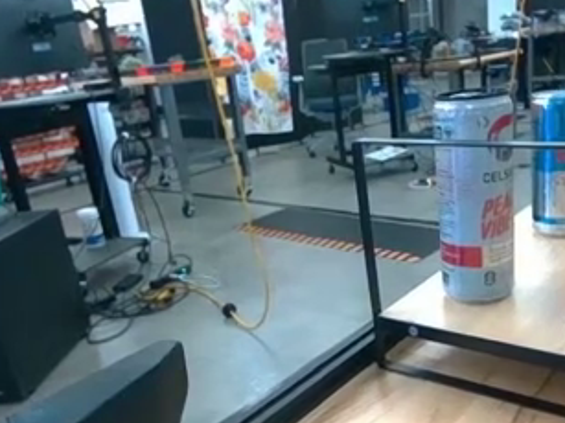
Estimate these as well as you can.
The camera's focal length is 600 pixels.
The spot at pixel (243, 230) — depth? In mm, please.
3694 mm.
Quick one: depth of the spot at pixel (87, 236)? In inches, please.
135.2 in.
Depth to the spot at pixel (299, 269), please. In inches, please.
115.3 in.
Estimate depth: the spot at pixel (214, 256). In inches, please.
130.0 in.
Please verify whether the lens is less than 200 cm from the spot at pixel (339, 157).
Nope.
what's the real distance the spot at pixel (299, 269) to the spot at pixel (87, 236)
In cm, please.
126.1 cm.
